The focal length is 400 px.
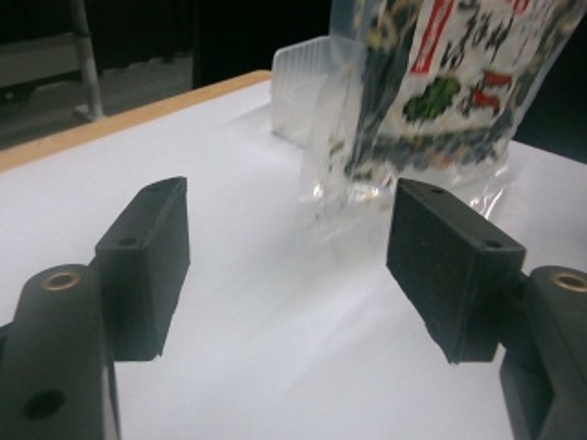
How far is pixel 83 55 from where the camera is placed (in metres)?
1.57

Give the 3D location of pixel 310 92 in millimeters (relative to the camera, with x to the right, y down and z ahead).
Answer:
(20, -150, 472)

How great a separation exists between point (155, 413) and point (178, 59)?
274.4 cm

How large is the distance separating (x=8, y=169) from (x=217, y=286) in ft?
0.89

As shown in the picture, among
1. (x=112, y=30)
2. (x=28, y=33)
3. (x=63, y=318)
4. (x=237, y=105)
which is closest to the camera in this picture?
(x=63, y=318)

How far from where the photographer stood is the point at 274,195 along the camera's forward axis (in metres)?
0.38

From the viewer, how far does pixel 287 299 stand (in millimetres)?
284

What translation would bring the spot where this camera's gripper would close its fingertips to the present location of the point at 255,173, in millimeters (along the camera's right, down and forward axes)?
(-36, -44, 303)

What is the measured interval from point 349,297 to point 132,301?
0.23 m

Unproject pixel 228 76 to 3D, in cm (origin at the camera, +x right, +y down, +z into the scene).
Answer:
(-23.4, -51.3, 140.2)

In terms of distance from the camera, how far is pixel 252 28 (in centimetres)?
126.0

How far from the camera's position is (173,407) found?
0.21 metres

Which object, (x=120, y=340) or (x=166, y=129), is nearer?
(x=120, y=340)

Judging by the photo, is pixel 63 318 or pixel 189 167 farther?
pixel 189 167

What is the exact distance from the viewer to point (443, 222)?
75 millimetres

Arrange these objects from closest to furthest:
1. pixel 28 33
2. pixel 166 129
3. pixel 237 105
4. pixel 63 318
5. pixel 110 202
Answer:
pixel 63 318
pixel 110 202
pixel 166 129
pixel 237 105
pixel 28 33

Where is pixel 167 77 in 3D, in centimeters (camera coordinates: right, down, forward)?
(-75.2, -84.9, 232.3)

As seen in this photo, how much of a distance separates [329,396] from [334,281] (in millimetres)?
94

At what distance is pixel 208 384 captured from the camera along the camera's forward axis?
8.85 inches

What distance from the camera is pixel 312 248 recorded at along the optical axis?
13.03 inches

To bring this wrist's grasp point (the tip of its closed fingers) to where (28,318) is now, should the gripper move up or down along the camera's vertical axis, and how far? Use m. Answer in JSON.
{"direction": "down", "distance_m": 0.021}

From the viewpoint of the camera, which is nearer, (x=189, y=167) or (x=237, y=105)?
(x=189, y=167)

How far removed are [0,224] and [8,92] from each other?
1.95 meters

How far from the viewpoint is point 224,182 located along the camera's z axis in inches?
15.38

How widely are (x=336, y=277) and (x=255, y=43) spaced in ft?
3.80

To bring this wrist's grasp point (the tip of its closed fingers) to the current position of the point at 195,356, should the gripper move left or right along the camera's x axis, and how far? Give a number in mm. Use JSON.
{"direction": "left", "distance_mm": 56}

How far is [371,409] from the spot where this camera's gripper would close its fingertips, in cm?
17.2
